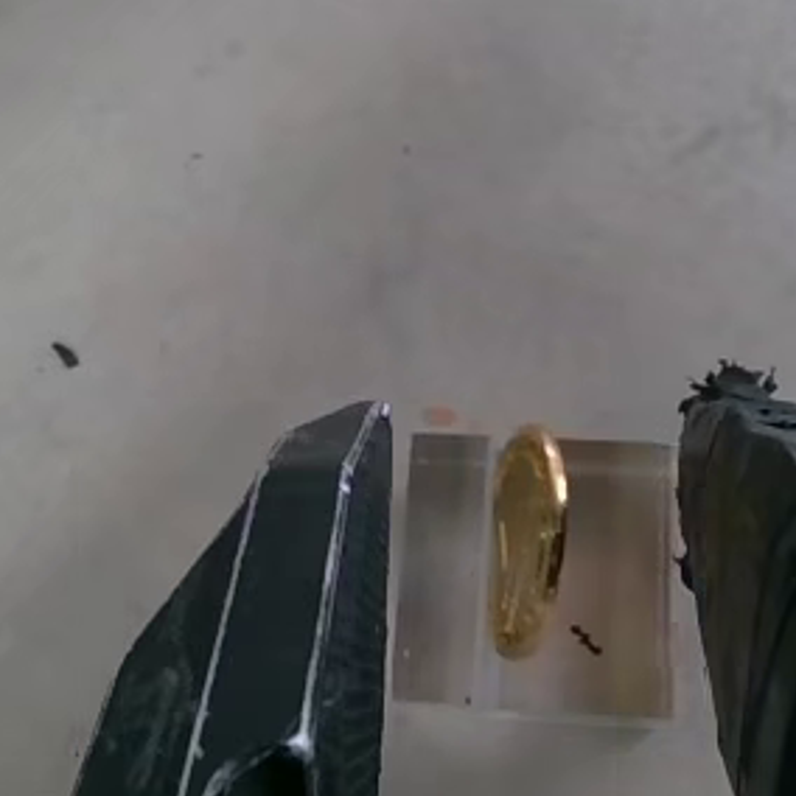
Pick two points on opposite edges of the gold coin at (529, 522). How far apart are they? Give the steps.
Actual size ~ 2.5 cm
Endpoints: (523, 655), (534, 428)
Size in the image = sqrt((534 - 523)**2 + (655 - 428)**2) = 227 px
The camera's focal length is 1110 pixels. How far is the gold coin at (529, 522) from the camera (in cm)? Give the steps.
Distance = focal length * actual size / size in the image = 1110 * 2.5 / 227 = 12.2 cm
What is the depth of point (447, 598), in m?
0.13
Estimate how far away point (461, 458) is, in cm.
13.5
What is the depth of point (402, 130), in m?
0.16
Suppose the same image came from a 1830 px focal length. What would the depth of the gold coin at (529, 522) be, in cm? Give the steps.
Distance = focal length * actual size / size in the image = 1830 * 2.5 / 227 = 20.2 cm
